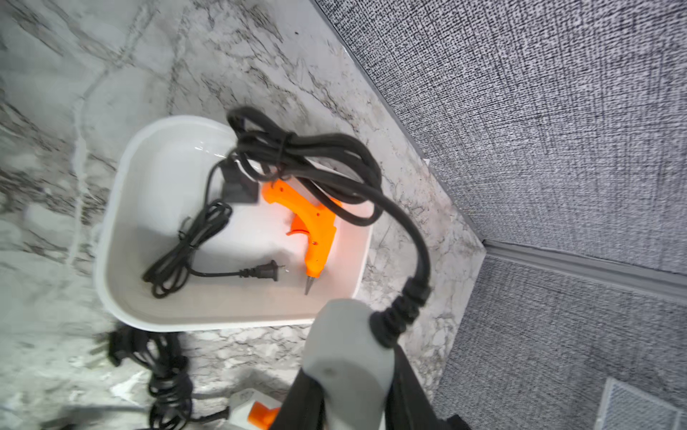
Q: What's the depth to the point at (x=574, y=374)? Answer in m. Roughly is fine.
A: 0.49m
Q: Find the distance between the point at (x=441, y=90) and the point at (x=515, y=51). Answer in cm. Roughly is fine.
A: 10cm
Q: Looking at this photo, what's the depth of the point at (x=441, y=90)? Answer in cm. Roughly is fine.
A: 35cm
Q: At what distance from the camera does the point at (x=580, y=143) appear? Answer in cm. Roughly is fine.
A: 33cm
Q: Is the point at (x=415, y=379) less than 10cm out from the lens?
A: yes
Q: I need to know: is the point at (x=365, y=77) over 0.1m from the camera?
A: yes
